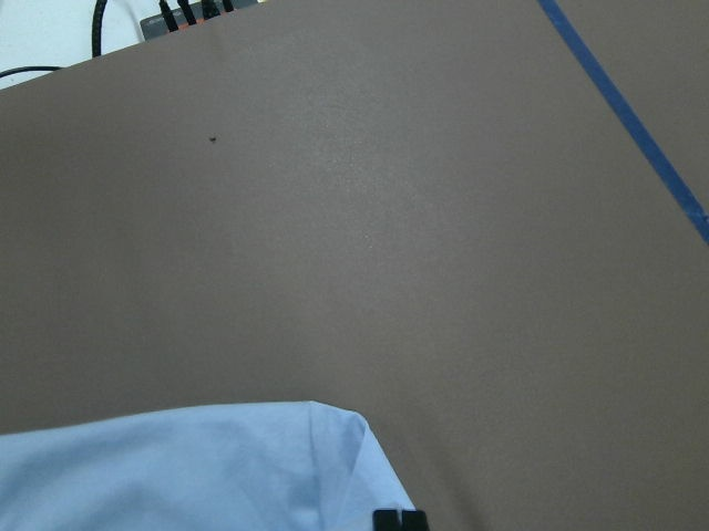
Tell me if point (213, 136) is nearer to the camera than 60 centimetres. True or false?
true

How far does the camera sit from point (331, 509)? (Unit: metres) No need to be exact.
0.22 metres

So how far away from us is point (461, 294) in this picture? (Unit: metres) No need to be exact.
0.25 metres

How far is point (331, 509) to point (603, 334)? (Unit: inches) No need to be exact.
6 inches

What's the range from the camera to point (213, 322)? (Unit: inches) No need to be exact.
10 inches

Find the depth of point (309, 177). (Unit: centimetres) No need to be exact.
27 centimetres

